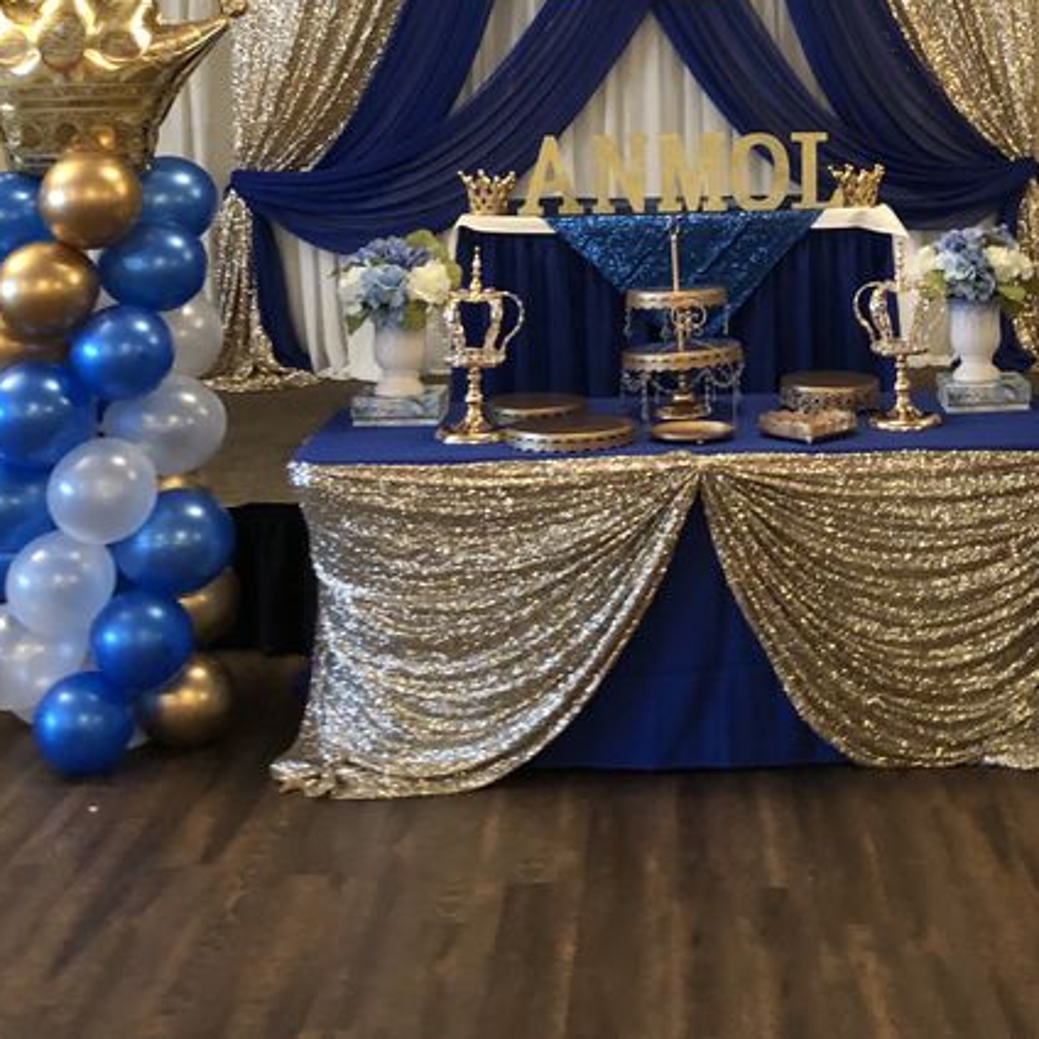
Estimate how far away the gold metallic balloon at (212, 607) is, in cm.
438.7
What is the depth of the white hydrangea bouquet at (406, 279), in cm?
432.4
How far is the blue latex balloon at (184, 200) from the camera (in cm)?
418.8
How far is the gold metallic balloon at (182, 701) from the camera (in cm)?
422.7
